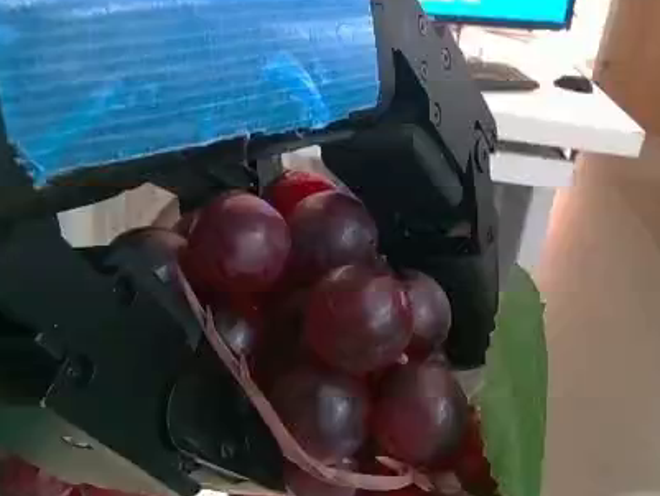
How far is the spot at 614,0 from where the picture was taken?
That's 386.8 centimetres.
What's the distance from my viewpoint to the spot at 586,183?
Close to 323.4 centimetres.
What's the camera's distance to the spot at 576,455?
About 154.1 centimetres from the camera.
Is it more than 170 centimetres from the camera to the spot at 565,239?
Yep
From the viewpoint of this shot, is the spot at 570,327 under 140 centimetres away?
Nope
